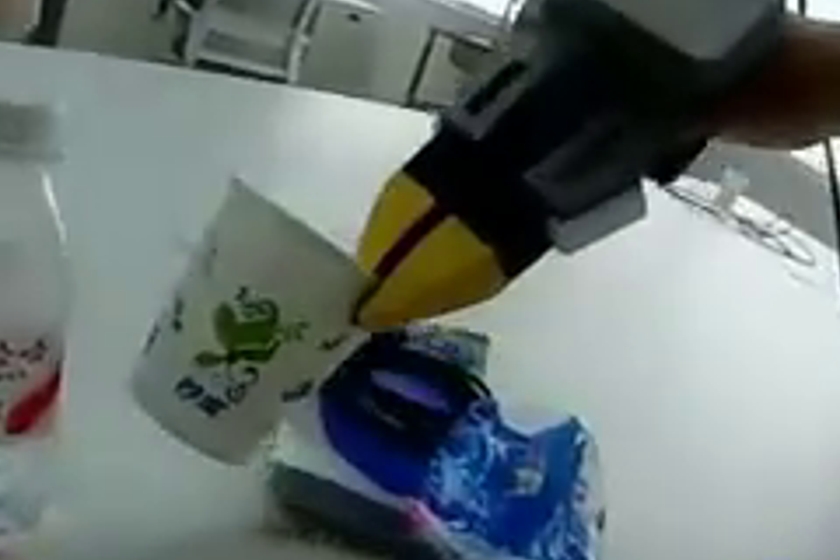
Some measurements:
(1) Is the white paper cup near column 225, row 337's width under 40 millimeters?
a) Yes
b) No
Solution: b
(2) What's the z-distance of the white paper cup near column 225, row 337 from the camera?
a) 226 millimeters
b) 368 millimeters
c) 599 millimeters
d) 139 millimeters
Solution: a
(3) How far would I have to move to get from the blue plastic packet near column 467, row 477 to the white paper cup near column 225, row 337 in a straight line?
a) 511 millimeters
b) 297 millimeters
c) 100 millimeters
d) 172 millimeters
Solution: d
